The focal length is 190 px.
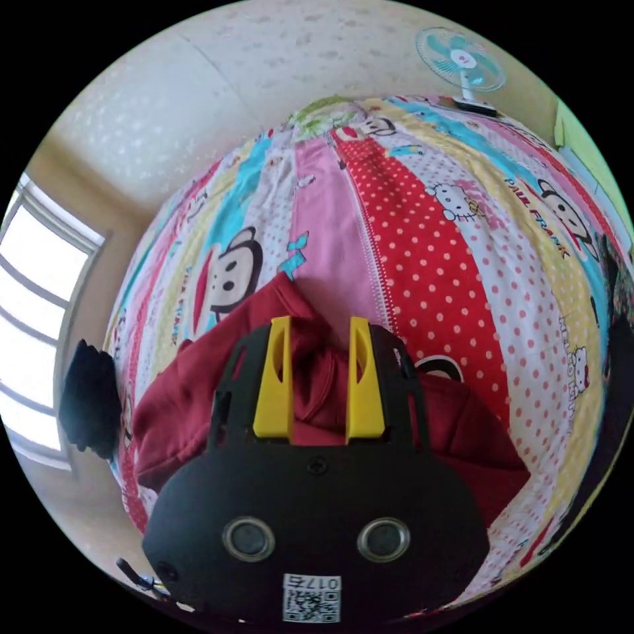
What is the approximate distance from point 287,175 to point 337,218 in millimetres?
221

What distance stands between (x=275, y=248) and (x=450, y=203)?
0.749 feet

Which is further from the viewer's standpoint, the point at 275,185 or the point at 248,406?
the point at 275,185

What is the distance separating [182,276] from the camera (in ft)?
0.993

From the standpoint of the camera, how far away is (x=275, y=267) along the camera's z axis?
8.68 inches

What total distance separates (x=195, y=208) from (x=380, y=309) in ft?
2.078

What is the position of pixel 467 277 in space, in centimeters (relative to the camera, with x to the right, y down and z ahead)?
(13.4, -4.2, 13.1)

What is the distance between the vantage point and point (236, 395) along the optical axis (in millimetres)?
69

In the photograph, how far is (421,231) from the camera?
15.9cm

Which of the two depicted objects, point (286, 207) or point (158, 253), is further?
point (158, 253)

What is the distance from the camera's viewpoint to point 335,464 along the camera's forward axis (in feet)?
0.146

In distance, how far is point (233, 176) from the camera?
420 mm

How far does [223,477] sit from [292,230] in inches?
10.25

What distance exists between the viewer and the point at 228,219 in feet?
1.030

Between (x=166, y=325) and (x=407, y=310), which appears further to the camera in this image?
(x=166, y=325)

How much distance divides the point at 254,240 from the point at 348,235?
0.484ft

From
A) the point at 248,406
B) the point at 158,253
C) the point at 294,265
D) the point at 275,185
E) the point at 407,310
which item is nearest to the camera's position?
the point at 248,406

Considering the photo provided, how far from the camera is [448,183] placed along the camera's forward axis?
0.163m

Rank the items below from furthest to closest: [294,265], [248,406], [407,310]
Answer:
[294,265] > [407,310] > [248,406]

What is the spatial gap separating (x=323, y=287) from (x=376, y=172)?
20.8 centimetres

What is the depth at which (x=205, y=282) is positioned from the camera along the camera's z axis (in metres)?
0.265

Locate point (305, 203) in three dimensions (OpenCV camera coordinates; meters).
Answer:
(-0.019, -0.184, 0.246)

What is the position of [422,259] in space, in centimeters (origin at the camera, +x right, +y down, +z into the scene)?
(9.8, -6.0, 15.2)
